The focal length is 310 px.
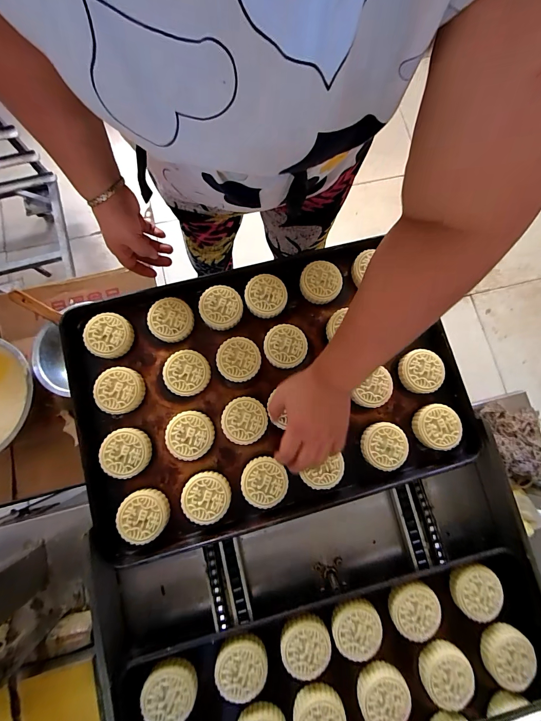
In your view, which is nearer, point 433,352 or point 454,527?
point 433,352

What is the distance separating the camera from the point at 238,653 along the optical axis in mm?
440

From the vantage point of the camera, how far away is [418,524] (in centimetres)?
50.1

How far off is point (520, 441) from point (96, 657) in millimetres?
686

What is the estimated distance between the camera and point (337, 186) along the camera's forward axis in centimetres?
56.0

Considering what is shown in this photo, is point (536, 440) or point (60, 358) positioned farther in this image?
point (60, 358)

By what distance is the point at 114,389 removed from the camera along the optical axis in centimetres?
48.6

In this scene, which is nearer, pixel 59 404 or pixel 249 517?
pixel 249 517

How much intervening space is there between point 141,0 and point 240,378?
0.399m

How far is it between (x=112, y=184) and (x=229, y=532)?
521 mm

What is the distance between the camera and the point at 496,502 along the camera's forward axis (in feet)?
1.651

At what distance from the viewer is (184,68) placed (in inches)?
8.17

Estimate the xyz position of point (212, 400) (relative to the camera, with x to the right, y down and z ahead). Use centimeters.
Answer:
(-9.4, 6.5, 51.3)

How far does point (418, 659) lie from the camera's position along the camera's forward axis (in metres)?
0.466

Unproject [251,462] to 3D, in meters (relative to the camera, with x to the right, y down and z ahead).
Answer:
(-0.029, 0.156, 0.487)

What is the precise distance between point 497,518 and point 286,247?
25.56 inches

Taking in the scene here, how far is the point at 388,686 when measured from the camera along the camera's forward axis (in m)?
0.445

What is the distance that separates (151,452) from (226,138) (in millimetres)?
426

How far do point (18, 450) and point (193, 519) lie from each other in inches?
15.90

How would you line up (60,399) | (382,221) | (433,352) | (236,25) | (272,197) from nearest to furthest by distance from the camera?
(236,25), (272,197), (433,352), (60,399), (382,221)

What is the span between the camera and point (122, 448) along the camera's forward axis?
47.5 cm

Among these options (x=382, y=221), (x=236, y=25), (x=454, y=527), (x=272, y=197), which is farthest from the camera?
(x=382, y=221)

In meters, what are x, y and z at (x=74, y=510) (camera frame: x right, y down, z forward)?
(-0.331, 0.253, 0.540)
